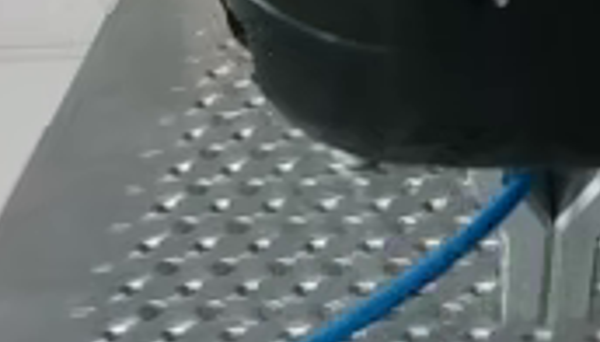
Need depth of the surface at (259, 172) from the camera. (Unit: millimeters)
410 mm.
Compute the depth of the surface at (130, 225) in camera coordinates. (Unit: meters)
0.401 m.
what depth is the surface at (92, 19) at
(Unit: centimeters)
169.7 cm.
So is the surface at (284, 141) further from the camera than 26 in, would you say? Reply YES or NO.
NO.
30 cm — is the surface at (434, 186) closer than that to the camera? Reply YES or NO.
NO.
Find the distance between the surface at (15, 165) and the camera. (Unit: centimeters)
160.5 cm.
